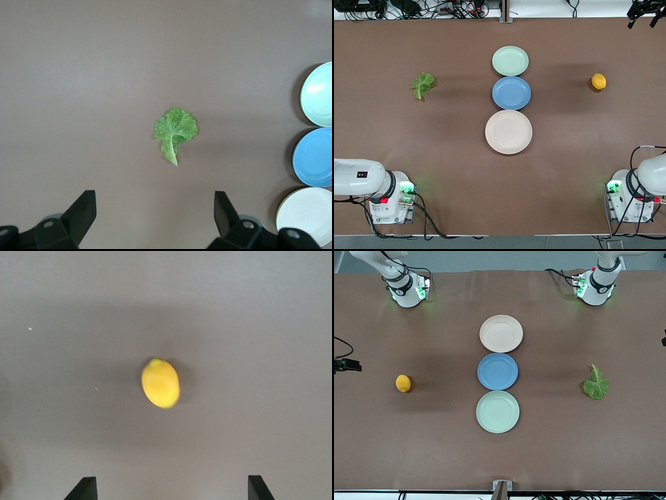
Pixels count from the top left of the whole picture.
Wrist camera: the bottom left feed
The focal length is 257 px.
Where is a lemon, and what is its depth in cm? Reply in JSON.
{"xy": [161, 382], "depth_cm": 43.7}
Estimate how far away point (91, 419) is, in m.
0.520
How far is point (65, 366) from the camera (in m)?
0.483
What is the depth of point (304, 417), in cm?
49.6
